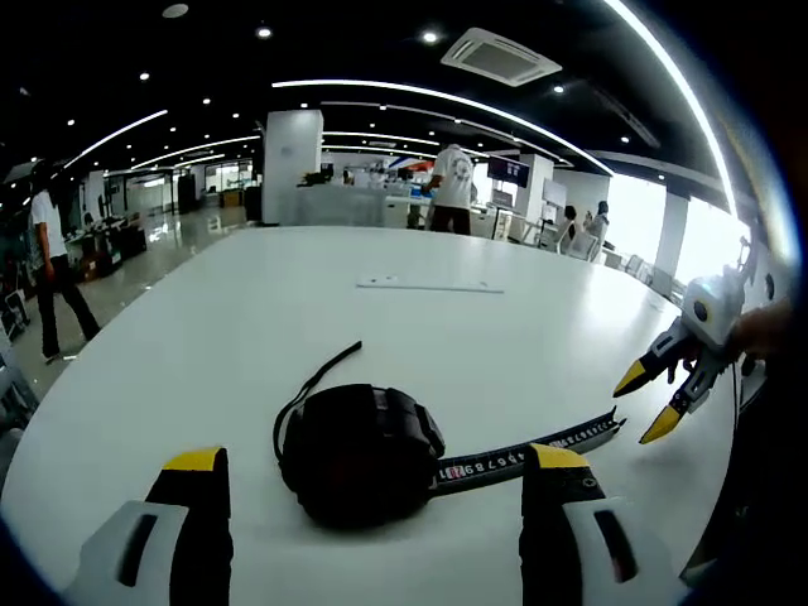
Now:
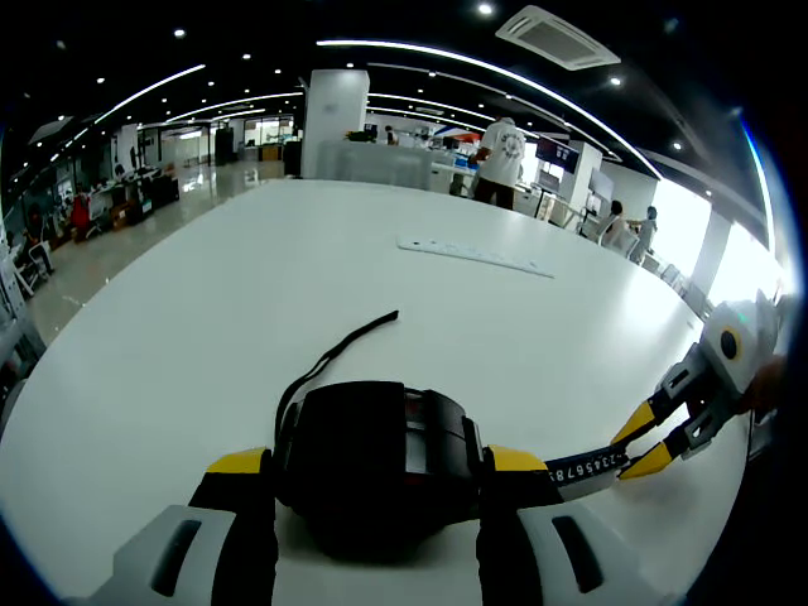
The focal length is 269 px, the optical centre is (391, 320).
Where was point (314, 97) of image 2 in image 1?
[272, 140]
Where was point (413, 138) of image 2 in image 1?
[368, 173]
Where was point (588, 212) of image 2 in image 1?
[545, 222]
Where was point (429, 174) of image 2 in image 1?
[385, 210]
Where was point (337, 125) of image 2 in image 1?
[295, 167]
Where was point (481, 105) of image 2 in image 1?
[432, 132]
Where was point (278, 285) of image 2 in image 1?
[256, 331]
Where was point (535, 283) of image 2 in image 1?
[490, 301]
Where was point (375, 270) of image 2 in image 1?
[341, 309]
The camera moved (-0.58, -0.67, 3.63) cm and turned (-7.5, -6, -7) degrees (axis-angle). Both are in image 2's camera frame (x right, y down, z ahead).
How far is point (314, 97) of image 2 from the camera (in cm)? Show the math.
Match in image 1: (272, 140)
Lens distortion: too large to triangulate
Depth ≈ 365.7 cm
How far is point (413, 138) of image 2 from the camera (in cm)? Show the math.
Match in image 1: (368, 173)
Lens distortion: too large to triangulate
Depth ≈ 465.0 cm
